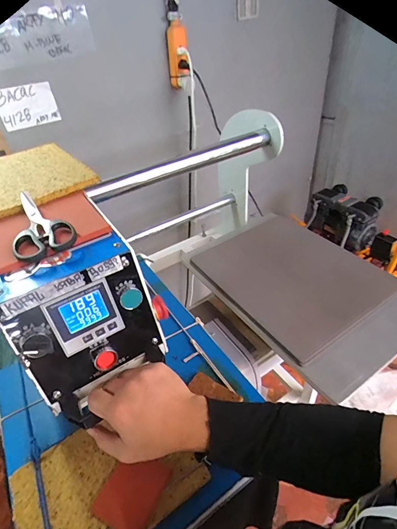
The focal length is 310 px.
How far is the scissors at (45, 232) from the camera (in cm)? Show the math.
Edge pixels: (25, 192), (25, 262)
True size across the view ≈ 9.1 cm
Apparent size = 262 − 192 = 70 px
Depth = focal length × true size / apparent size = 310 × 9.1 / 70 = 40.3 cm
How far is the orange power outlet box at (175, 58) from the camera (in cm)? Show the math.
Edge pixels: (175, 20), (180, 88)
True size across the view ≈ 21.7 cm
Apparent size = √((180 − 175)² + (88 − 20)²) = 68 px
Depth = focal length × true size / apparent size = 310 × 21.7 / 68 = 98.9 cm
